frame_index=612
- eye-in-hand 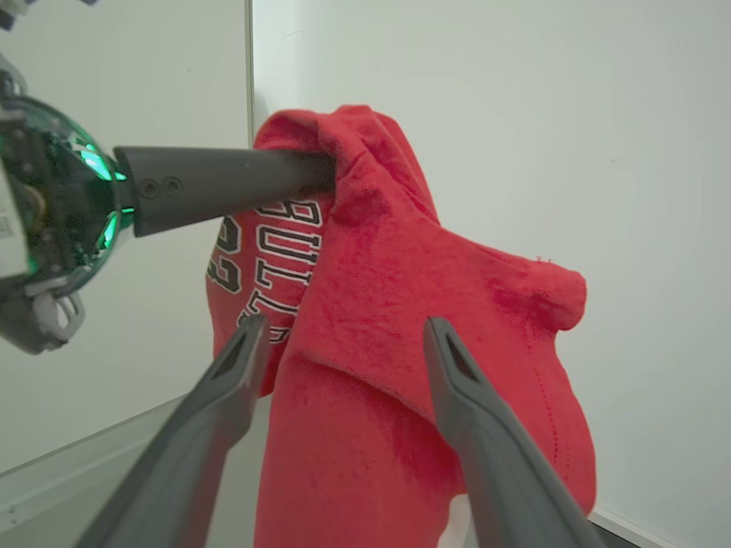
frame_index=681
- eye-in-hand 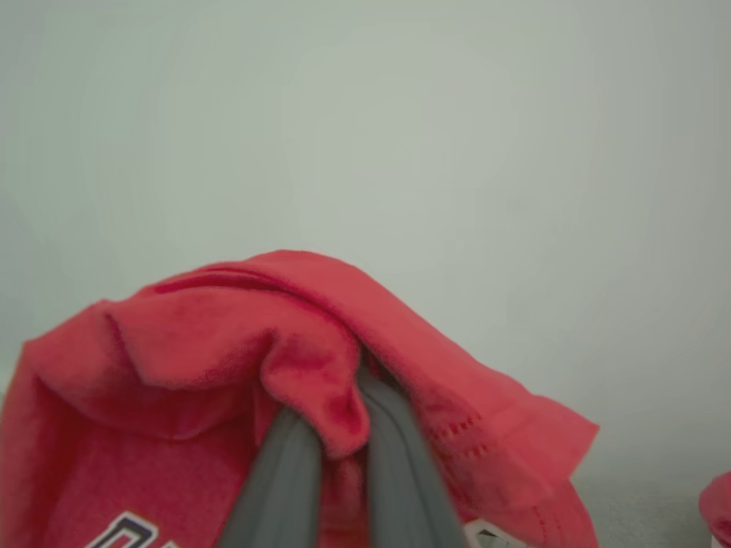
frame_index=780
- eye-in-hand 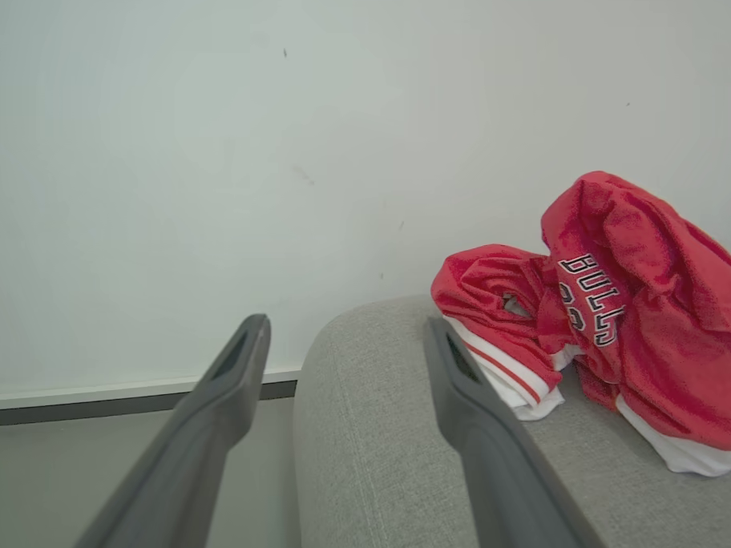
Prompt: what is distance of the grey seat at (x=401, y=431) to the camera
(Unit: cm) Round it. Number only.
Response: 28

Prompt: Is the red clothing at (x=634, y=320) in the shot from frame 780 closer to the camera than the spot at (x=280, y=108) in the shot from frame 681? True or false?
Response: True

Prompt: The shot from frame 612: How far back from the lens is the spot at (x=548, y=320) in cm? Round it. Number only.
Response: 14

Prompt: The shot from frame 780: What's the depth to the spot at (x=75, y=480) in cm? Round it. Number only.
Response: 57

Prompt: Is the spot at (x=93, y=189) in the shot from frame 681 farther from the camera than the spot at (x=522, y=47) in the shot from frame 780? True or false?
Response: True

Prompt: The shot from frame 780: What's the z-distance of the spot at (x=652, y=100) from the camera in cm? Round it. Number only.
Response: 67

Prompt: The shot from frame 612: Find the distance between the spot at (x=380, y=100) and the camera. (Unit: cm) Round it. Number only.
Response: 77

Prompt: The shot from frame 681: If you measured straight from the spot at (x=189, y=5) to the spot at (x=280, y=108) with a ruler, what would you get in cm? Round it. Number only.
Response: 21

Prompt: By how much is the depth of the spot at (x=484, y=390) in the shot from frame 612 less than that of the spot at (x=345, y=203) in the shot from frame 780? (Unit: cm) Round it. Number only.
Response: 55

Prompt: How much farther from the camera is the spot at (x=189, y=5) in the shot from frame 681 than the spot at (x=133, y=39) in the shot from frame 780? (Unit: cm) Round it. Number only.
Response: 10

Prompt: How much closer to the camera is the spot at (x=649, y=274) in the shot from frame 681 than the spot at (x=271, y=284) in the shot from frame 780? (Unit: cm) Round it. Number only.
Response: 11

